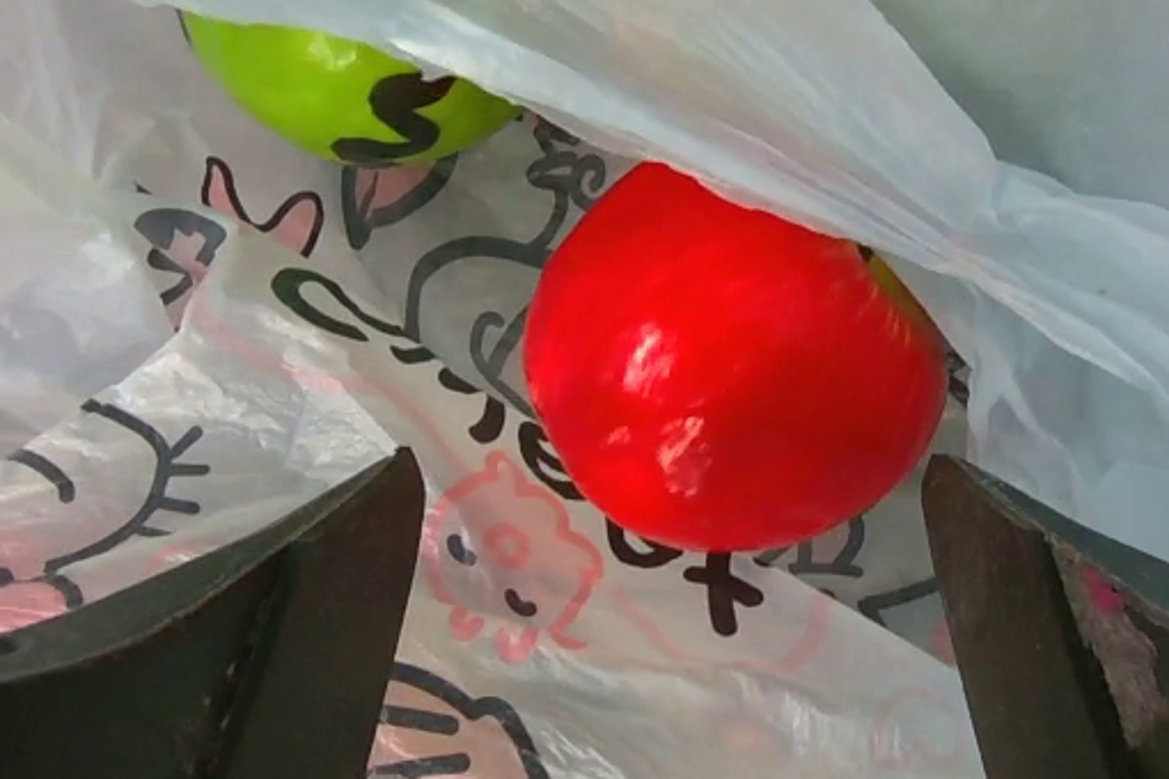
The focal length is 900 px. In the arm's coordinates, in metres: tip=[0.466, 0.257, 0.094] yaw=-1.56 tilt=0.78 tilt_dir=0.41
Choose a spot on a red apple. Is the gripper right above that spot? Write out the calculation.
Red apple: pixel (734, 365)
Spot straight below the gripper: (680, 473)
Error right in the image ≈ 0.009 m
Error up in the image ≈ 0.019 m
Image right, in the arm's axes = (cos(yaw), sin(yaw)) = (cos(-1.56), sin(-1.56)) = (0.011, -1.000)
Image up, in the arm's axes = (-sin(yaw), cos(yaw)) = (1.000, 0.011)
Move = error right × image right + error up × image up = 0.009 × (0.011, -1.000) + 0.019 × (1.000, 0.011) = (0.019, -0.009) m
Target = tip + move = (0.466, 0.257) + (0.019, -0.009) = (0.485, 0.248) m
Distance to move = √(0.019² + (-0.009)²) = 0.021 m
Lined up (within 0.02 m)? 0.021 ≥ 0.02, so no
